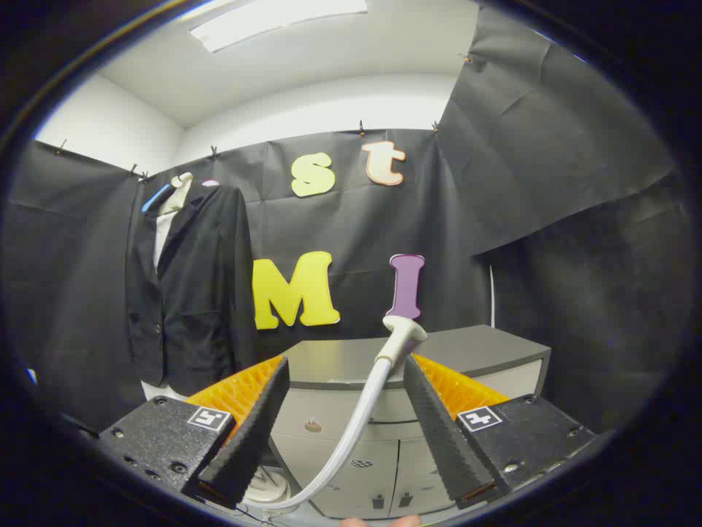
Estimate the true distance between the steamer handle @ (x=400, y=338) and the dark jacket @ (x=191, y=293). About 0.453 metres.
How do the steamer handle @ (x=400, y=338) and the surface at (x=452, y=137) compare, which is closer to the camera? The steamer handle @ (x=400, y=338).
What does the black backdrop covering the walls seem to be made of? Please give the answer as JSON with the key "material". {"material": "fabric"}
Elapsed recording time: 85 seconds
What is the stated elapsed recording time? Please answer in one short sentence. The elapsed recording time is 85 seconds.
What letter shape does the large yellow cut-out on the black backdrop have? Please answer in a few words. A capital letter M
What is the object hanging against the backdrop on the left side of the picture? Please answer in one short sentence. It is a dark jacket.
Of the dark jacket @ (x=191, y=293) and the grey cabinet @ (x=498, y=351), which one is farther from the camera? The dark jacket.
